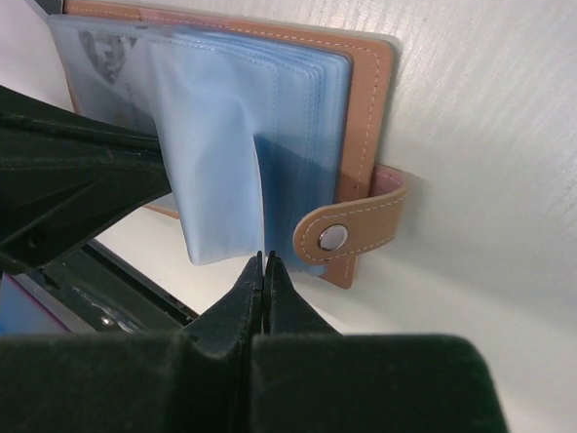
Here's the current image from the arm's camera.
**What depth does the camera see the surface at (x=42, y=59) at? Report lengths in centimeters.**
19.4 cm.

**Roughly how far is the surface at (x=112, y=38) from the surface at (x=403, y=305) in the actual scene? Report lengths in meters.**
It comes to 0.161 m.

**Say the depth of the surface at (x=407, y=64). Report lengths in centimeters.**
Roughly 11.0 cm.

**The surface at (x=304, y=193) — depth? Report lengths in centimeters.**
It's about 14.4 cm away.

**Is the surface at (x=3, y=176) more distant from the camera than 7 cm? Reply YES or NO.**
YES

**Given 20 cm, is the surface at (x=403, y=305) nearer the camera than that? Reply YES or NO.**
YES

